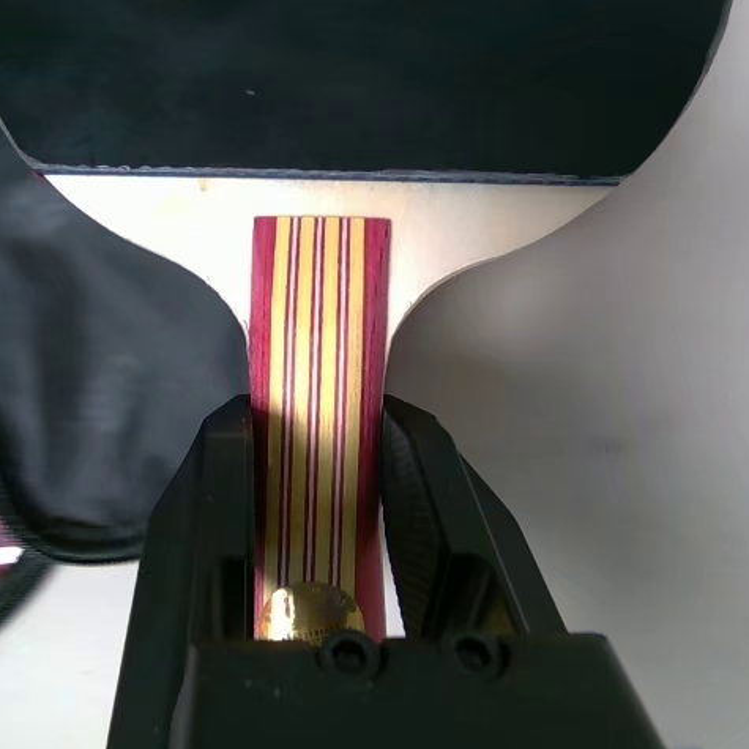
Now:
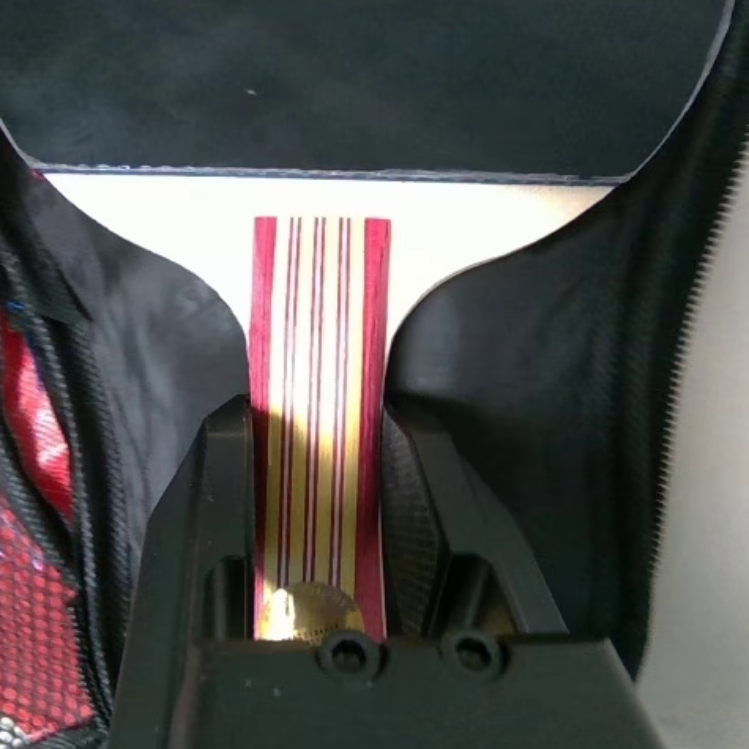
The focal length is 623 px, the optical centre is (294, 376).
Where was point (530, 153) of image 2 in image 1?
moved
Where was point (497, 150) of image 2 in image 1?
moved
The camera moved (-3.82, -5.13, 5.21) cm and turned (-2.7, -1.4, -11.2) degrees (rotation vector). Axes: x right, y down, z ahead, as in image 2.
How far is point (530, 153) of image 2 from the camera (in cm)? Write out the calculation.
Same point in image 1: it moved, so can't triangulate
Depth ≈ 12.1 cm
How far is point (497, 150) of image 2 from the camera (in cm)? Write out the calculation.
Same point in image 1: it moved, so can't triangulate
Depth ≈ 12.2 cm
